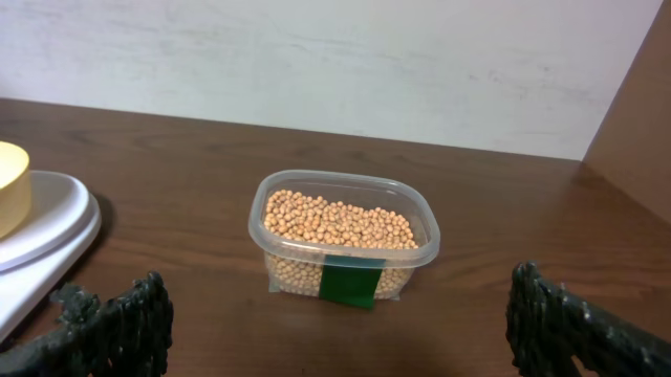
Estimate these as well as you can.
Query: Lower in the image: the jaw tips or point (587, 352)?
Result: point (587, 352)
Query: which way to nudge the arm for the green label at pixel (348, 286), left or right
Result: right
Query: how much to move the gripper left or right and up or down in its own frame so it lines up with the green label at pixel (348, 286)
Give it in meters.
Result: right 0.012 meters; down 0.117 meters
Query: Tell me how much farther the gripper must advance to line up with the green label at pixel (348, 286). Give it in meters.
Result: 0.146 meters
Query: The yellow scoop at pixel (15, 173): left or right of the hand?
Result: left
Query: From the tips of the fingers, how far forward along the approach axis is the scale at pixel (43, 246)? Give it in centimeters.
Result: 15.0 centimeters
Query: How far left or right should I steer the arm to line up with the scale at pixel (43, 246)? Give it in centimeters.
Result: left 23.0 centimeters
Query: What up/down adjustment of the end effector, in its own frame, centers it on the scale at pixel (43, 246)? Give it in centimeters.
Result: down 8.3 centimeters
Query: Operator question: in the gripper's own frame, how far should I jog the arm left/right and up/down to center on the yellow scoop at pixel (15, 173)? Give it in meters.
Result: left 0.246 meters; down 0.028 meters
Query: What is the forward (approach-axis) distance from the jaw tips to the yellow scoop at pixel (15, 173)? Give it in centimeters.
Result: 16.8 centimeters
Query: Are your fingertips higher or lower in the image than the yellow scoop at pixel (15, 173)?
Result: lower
